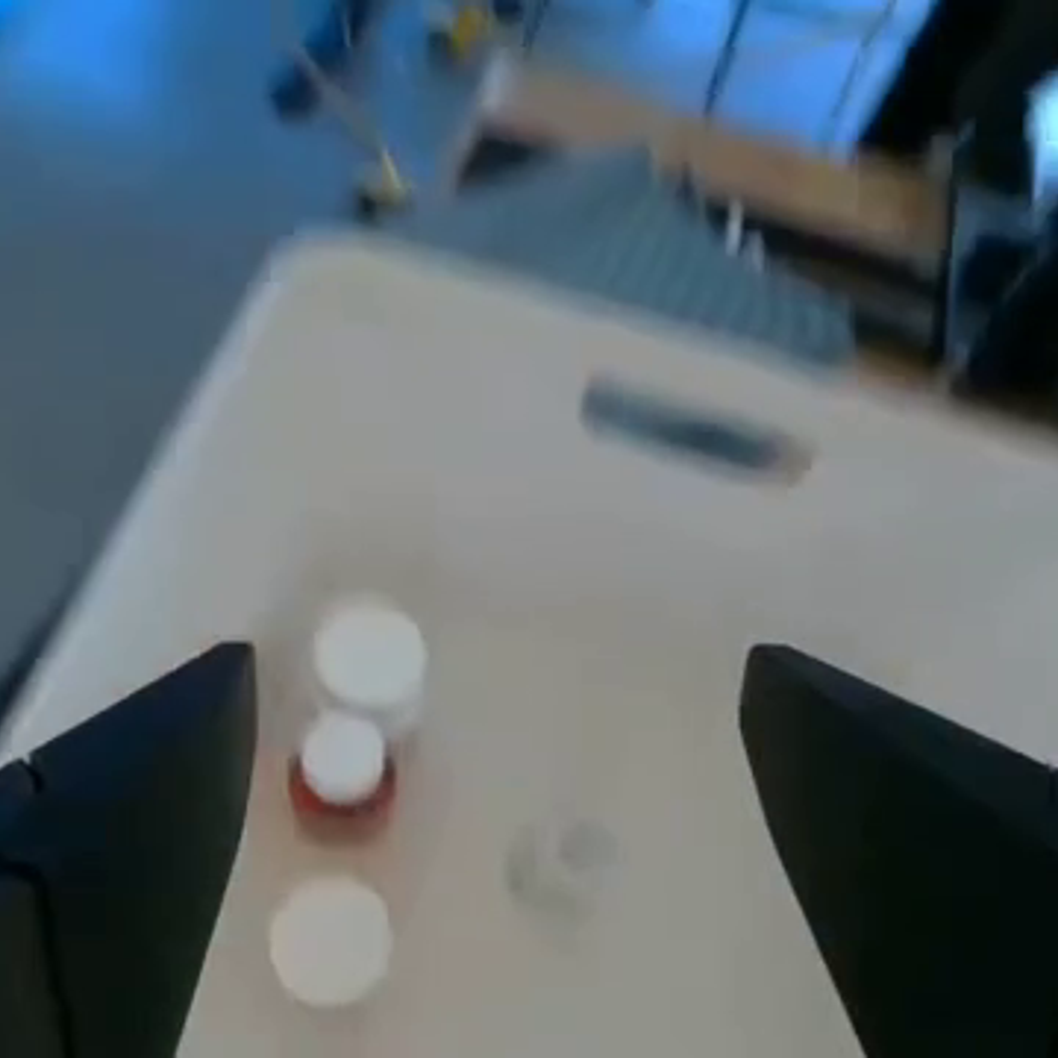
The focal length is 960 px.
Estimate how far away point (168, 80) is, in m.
2.018
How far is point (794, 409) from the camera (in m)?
0.301
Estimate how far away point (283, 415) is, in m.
0.332
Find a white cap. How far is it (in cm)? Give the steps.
Position in the image: (333, 936)
Endpoints: (271, 941), (392, 941)
Span in pixels = 392 - 271 = 121 px
Actual span ≈ 4.4 cm
Distance from the camera = focal length × actual span / span in pixels = 960 × 4.4 / 121 = 34.9 cm
